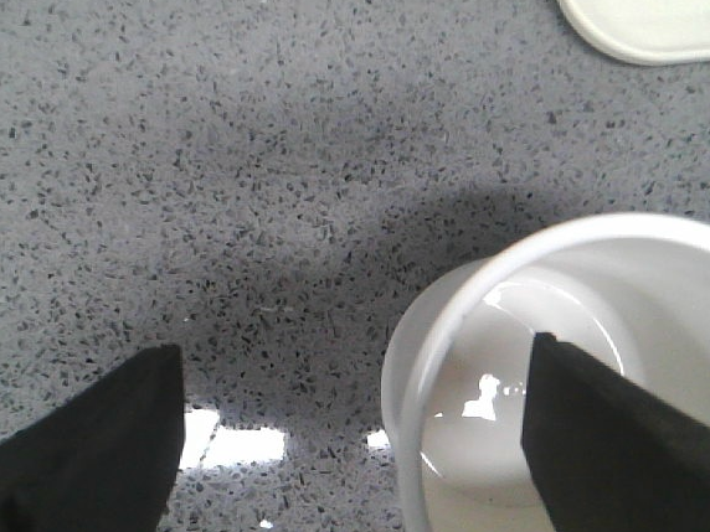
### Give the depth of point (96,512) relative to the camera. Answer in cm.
8.1 centimetres

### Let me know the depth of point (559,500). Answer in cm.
10.5 centimetres

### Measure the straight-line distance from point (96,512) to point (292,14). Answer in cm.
17.2 centimetres

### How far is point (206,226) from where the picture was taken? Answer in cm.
20.2 centimetres

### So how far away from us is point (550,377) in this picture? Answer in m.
0.105 metres

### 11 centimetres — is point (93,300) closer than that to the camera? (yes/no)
No

